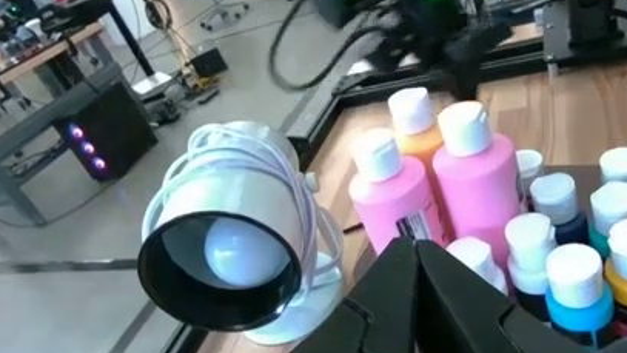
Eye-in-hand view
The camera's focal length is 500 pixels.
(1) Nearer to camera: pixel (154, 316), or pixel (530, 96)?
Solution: pixel (530, 96)
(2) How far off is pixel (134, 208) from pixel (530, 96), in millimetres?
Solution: 2671
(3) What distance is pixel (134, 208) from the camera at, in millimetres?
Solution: 2931
